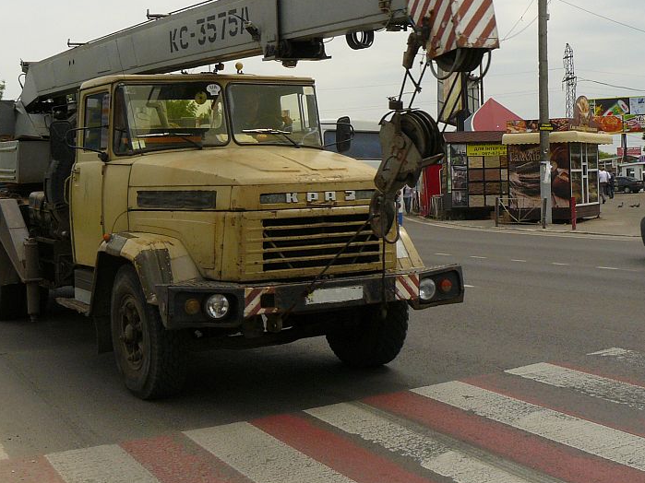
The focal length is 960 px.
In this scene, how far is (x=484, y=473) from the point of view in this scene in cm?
549

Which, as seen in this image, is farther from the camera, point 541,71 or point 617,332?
point 541,71

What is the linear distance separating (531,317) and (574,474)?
5.47 meters

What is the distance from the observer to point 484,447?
19.6 feet

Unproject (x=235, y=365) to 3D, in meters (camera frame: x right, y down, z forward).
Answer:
(-0.78, 1.11, 8.64)

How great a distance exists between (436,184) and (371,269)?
2999cm

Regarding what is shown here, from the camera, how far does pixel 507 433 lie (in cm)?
624

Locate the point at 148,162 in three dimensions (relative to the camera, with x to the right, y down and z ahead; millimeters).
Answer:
(-1380, -625, 7524)

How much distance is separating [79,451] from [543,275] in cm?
1032

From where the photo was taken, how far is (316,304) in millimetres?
6747

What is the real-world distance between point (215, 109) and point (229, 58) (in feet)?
3.38

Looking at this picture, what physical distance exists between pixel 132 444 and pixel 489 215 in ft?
97.2

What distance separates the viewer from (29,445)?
6353 millimetres

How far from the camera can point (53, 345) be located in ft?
32.6

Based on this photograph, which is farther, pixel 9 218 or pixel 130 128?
pixel 9 218

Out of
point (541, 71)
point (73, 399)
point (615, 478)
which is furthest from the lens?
point (541, 71)

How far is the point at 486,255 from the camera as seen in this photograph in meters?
19.3

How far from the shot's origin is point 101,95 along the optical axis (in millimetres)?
8237

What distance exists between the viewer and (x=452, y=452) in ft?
19.3

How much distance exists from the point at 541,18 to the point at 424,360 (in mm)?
22246

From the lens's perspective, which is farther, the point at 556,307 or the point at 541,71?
the point at 541,71

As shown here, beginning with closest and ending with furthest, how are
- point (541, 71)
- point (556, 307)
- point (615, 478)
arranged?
point (615, 478), point (556, 307), point (541, 71)

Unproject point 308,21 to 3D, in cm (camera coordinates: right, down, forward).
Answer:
(-11, -180, 772)
